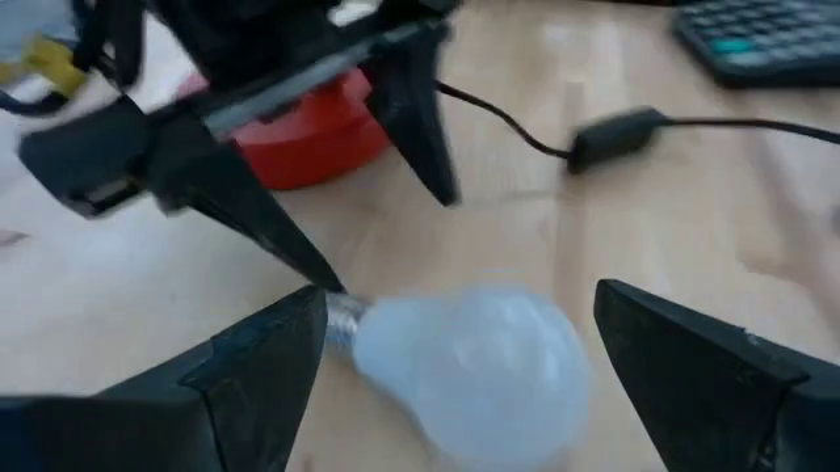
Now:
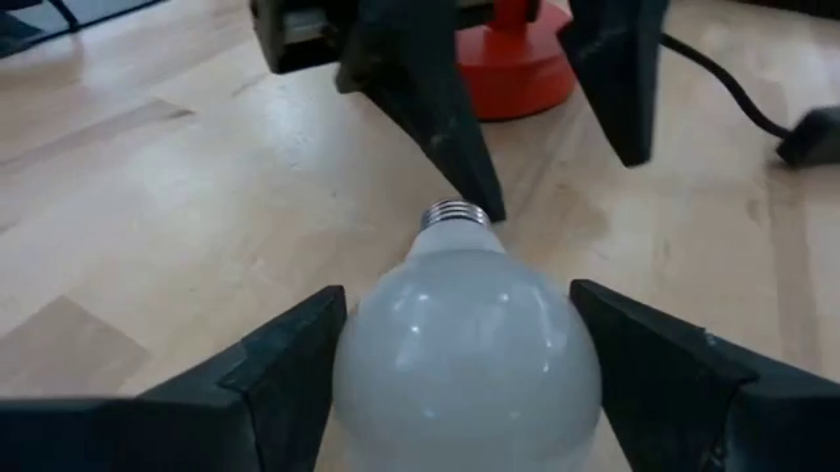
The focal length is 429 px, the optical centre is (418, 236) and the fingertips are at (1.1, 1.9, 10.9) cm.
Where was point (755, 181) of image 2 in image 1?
[547, 193]
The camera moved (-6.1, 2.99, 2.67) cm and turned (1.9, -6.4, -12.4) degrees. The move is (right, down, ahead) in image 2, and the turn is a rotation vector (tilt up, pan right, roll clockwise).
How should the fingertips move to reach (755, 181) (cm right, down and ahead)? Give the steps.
In image 1: (547, 193)
Lens distortion: small
With the camera's turn undone = (547, 193) rotated by (-1.9, 6.4, 12.4) degrees = (606, 241)
Disparity in x = 606 − 755 = -149 px
Pixels from centre = 606 − 418 = 188 px
Depth = (focal length × move right − pixels from centre × move ahead) / disparity = (429 × (-6.1) − 188 × 2.67) / (-149) = (-2616.9 − 501.96) / (-149) = -3118.86 / (-149) = 20.9 cm
Right of the camera ≈ 16.7 cm
Down from the camera ≈ -2.7 cm
From the fingertips = (right, down, depth) − fingertips = (16.7, -2.7, 20.9) − (1.1, 1.9, 10.9) = (15.6, -4.6, 10.0) cm
Between the fingers? no
